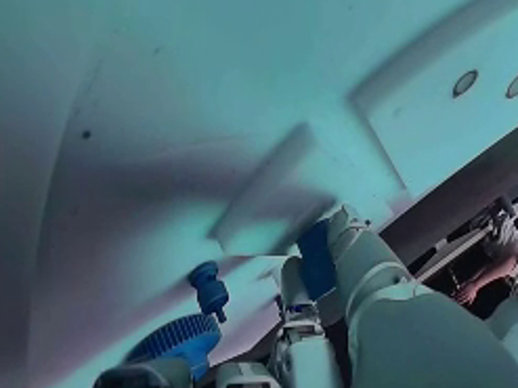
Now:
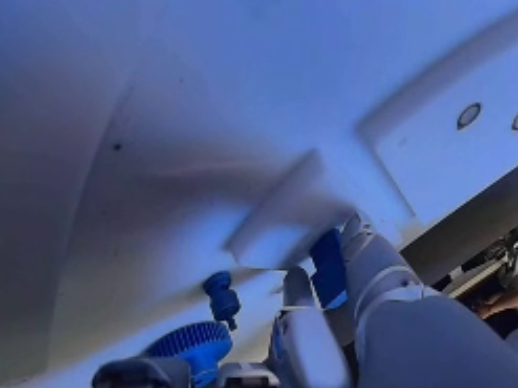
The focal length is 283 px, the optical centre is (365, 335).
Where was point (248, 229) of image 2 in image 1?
[234, 214]
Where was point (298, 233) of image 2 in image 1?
[287, 218]
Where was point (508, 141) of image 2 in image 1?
[500, 110]
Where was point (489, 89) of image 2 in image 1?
[487, 55]
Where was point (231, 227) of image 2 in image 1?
[216, 214]
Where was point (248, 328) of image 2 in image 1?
[237, 317]
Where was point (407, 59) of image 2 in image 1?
[403, 24]
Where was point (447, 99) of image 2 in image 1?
[444, 66]
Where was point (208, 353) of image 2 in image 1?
[197, 346]
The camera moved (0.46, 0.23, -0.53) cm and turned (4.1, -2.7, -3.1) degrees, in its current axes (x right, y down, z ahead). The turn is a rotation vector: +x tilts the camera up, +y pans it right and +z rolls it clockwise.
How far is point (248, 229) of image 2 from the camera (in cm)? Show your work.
In image 1: (234, 214)
Lens distortion: too large to triangulate
Estimated depth ≈ 10.2 cm
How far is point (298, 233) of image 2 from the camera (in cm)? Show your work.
In image 1: (287, 218)
Lens distortion: too large to triangulate
Estimated depth ≈ 11.8 cm
